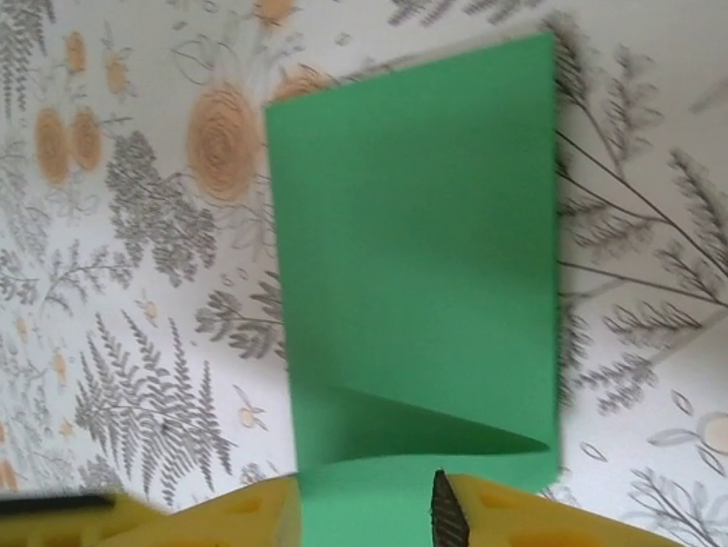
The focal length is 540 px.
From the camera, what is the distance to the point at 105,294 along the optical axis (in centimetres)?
27.3

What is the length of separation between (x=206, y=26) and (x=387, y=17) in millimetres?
81

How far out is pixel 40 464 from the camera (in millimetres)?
380

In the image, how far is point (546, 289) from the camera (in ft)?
0.42

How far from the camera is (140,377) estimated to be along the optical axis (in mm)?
262

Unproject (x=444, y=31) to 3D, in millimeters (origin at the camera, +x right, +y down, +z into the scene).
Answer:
(20, -60, 135)

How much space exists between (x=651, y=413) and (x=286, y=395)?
0.395ft

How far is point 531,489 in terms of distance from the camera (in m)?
0.14

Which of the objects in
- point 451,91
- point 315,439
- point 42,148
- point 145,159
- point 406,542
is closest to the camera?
point 451,91

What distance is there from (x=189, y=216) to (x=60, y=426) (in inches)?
8.54

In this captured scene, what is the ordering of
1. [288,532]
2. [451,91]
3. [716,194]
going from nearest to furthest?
1. [288,532]
2. [716,194]
3. [451,91]

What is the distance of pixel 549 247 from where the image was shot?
0.410 feet

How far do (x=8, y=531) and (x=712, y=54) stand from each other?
17.0cm

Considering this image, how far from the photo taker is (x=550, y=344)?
0.419 ft

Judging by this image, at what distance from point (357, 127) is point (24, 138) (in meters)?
0.25

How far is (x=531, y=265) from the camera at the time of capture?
0.13 m

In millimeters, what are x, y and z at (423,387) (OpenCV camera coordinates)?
(17, 32, 152)

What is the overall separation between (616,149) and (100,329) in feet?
0.86

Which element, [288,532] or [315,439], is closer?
[288,532]

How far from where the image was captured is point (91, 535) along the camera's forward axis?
0.387 ft

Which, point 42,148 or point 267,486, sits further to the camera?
point 42,148

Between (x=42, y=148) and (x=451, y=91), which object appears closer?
(x=451, y=91)

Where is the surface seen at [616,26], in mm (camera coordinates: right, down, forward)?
(52, -50, 111)
